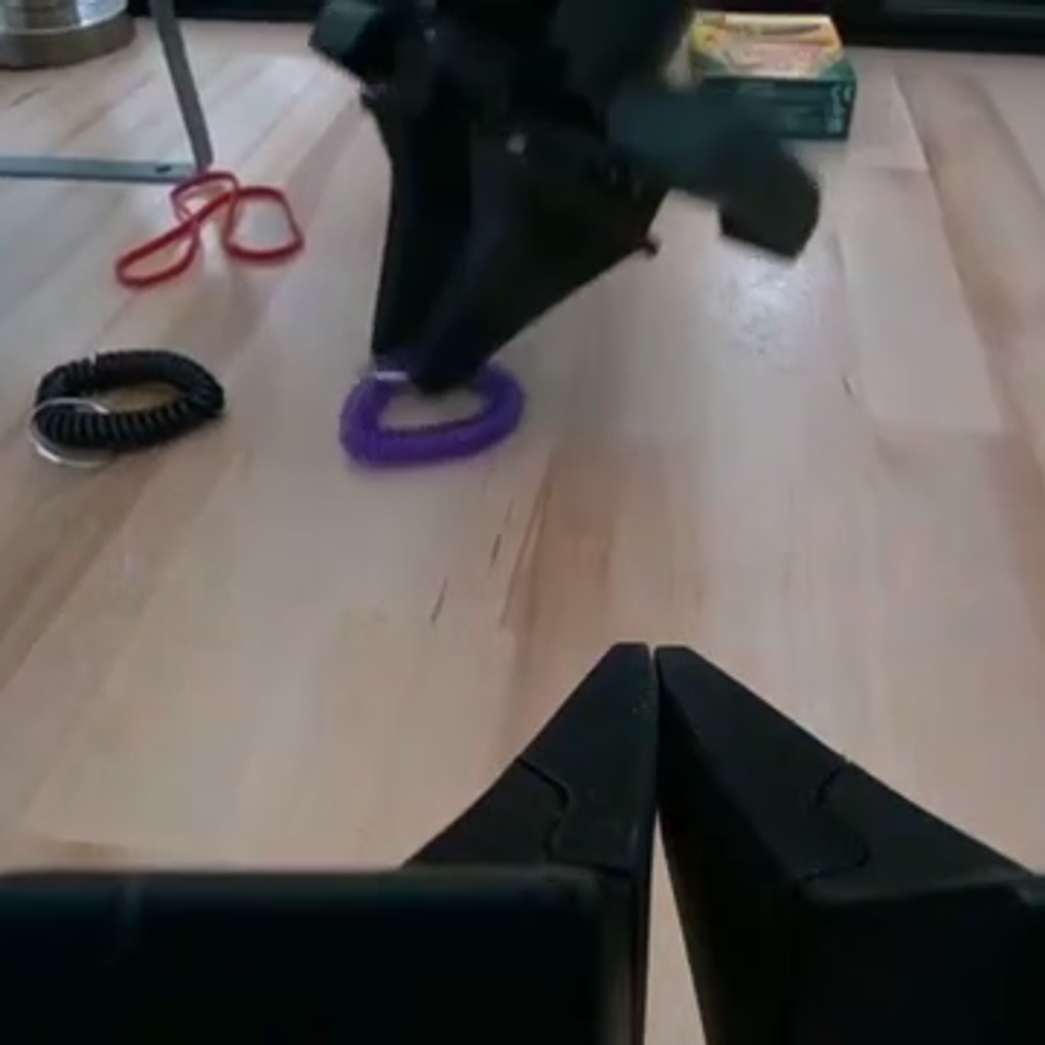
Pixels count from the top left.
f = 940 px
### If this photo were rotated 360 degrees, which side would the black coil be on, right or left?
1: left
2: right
1

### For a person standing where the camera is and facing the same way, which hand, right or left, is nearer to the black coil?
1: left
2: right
1

